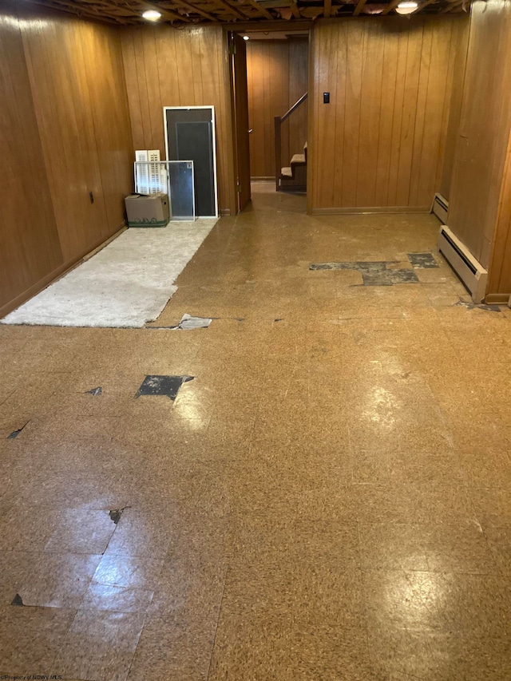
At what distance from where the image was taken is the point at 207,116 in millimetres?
6152

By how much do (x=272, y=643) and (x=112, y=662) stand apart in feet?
1.50

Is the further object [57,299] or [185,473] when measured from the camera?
[57,299]

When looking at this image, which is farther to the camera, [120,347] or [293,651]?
[120,347]

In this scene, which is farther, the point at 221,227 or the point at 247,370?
the point at 221,227

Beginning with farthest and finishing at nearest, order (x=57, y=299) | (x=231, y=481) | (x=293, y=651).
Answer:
1. (x=57, y=299)
2. (x=231, y=481)
3. (x=293, y=651)

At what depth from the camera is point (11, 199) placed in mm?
3854

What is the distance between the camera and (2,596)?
1.69 meters

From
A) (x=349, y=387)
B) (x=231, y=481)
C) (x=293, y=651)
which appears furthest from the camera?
(x=349, y=387)

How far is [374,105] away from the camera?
593 cm

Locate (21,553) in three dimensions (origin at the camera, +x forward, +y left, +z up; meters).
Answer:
(1.85, 0.83, -0.76)

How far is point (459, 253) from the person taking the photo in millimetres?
4227

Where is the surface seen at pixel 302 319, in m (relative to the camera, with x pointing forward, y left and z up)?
(3.63, -0.33, 0.14)

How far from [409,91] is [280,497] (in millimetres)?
5345

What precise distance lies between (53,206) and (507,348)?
374cm

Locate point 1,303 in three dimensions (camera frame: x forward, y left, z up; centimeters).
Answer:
(377, 184, 27)

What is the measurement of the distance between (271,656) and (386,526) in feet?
2.13

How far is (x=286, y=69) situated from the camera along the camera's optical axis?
8.12 m

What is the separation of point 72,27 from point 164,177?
190 centimetres

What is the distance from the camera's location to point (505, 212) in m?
3.51

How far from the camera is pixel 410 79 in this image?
19.0ft

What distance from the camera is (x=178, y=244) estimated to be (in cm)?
547

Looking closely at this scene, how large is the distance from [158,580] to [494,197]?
3224 mm
